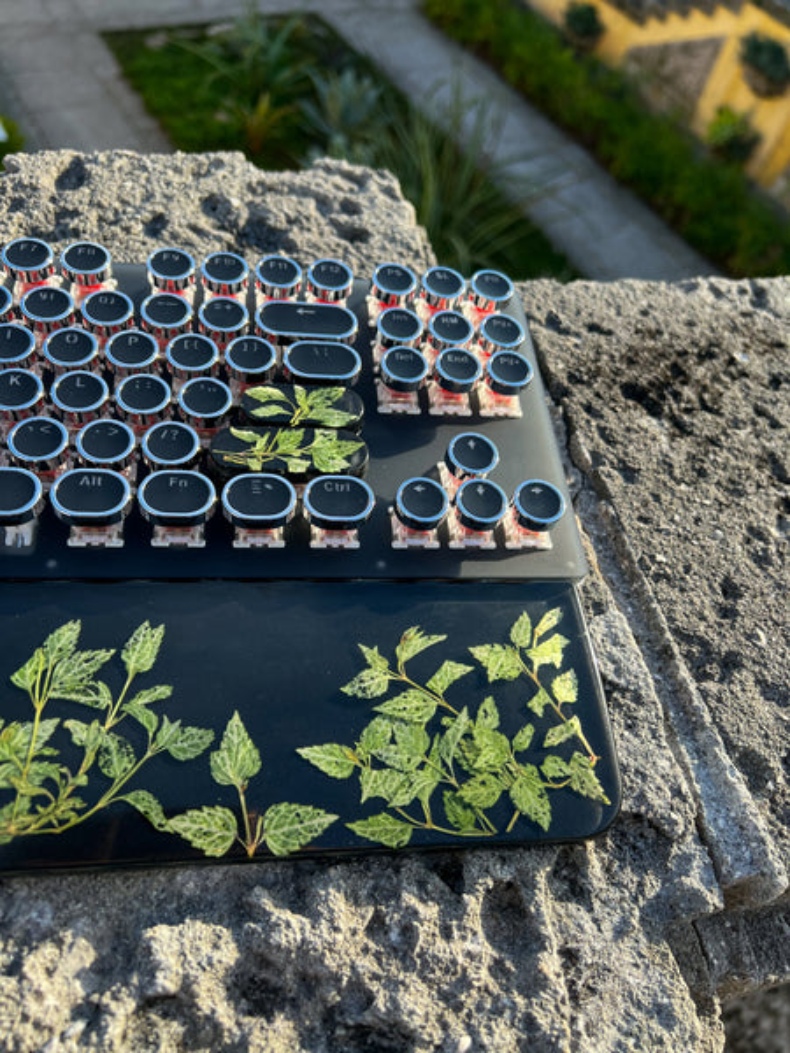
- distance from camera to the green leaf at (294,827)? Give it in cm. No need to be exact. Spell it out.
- thirty-eight centimetres
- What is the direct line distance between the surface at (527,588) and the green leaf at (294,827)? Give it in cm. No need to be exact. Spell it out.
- eleven centimetres
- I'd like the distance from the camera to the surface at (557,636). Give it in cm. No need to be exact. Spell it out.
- forty-three centimetres
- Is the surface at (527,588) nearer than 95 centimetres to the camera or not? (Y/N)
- Y
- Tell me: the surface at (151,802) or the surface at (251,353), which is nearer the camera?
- the surface at (151,802)
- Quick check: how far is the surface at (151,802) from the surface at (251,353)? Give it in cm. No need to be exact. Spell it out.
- sixteen centimetres
